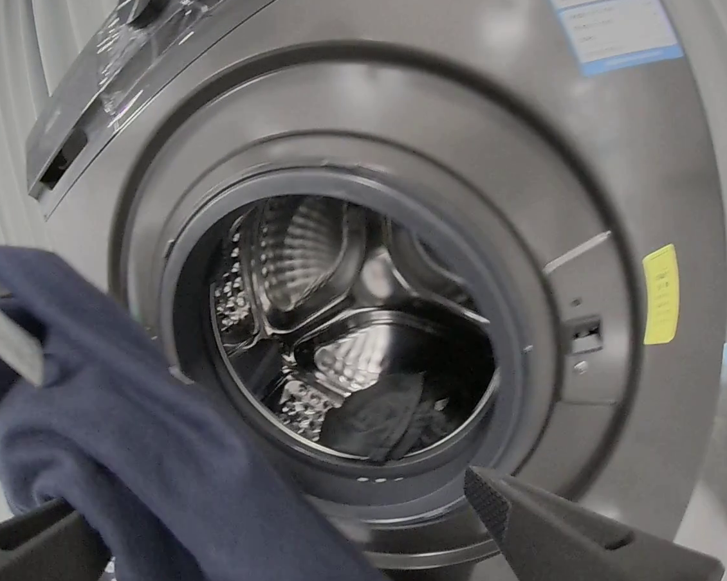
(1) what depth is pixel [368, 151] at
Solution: about 194 mm
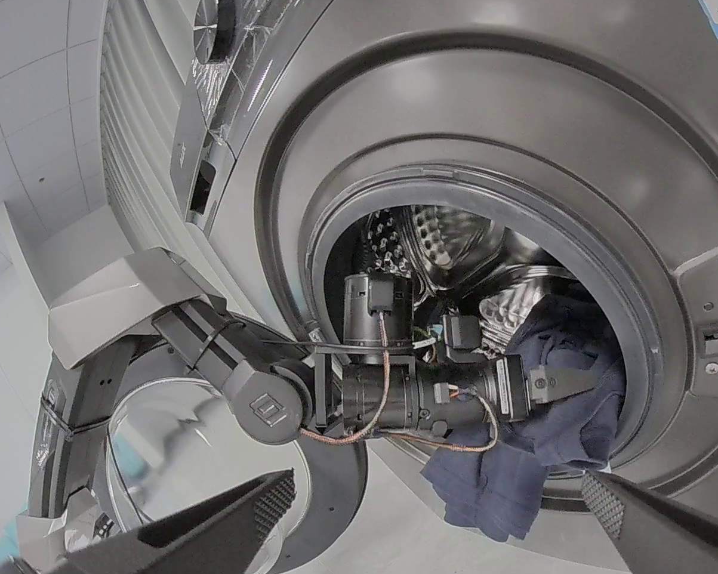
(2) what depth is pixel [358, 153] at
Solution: about 201 mm
